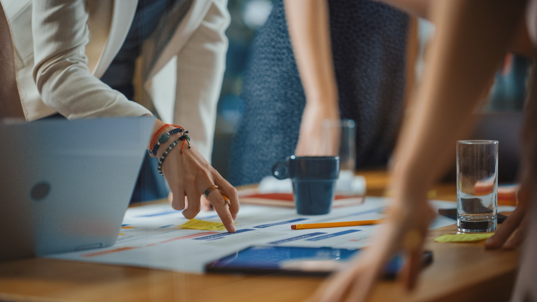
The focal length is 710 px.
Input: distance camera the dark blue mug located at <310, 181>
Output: The camera is separated from the dark blue mug located at <310, 181> by 51.8 in.
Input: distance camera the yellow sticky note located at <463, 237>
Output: The camera is separated from the yellow sticky note located at <463, 237> by 40.7 in.
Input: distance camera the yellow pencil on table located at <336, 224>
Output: The camera is separated from the yellow pencil on table located at <336, 224> by 45.2 in.
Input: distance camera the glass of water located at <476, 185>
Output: The camera is separated from the glass of water located at <476, 185> by 42.7 in.
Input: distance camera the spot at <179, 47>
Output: The camera is separated from the spot at <179, 47> by 40.8 in.
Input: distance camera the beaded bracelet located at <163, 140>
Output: The camera is separated from the beaded bracelet located at <163, 140> by 42.7 in.
